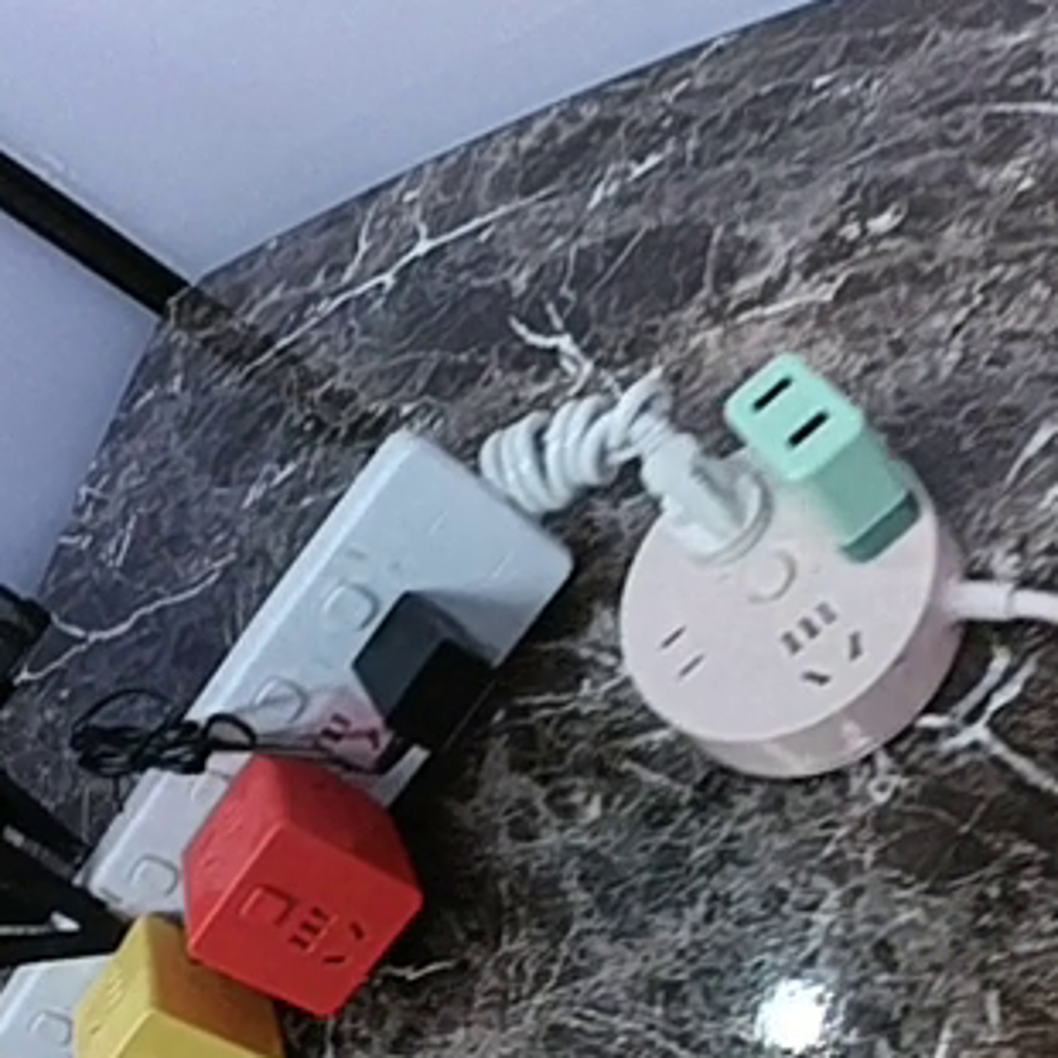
Which of the green plug or the yellow cube located at [172, 1046] would a right-to-left scan of the image pass over second?
the yellow cube
If some code reports x(the green plug) < x(the red cube located at [302, 885]) for this photo, which way across the image, right or left, does its x-axis run?
left
In standard image coordinates, is the x value of the red cube located at [302, 885] greater than half the image width?
no
Which half of the photo, right or left, would you crop off to keep the yellow cube located at [172, 1046]?
right
